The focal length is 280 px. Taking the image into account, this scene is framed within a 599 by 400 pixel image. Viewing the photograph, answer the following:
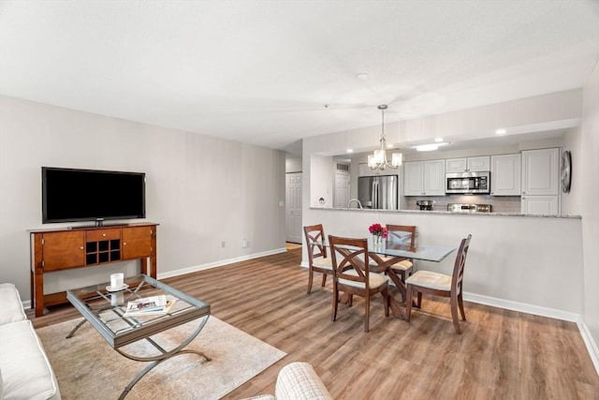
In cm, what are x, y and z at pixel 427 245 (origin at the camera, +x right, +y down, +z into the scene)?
(170, 61, 371)

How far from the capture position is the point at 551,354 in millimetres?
2385

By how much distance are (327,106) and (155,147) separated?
9.46ft

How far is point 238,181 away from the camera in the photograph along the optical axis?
230 inches

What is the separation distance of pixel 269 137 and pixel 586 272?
4.71m

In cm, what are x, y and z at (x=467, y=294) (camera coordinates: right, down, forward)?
(221, 124, 367)

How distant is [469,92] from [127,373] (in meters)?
4.13

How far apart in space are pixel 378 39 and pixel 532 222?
9.37 ft

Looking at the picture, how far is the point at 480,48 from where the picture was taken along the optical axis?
2.16m

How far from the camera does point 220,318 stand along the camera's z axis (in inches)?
120

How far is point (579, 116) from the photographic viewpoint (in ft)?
9.73

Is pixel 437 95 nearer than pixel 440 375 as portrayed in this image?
No

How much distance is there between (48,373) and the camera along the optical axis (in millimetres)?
1482

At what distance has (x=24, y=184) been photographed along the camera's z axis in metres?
3.35

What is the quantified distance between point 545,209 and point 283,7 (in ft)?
18.9

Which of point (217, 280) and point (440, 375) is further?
point (217, 280)

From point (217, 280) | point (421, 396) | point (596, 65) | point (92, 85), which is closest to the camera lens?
point (421, 396)

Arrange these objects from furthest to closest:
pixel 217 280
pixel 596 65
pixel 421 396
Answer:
pixel 217 280, pixel 596 65, pixel 421 396

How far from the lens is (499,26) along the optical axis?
6.21 feet

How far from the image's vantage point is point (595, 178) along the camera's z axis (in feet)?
7.80

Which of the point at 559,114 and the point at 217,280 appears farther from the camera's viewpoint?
the point at 217,280

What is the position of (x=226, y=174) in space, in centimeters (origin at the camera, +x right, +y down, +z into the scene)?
(-148, -51, 559)

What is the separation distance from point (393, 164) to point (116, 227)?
12.4 feet
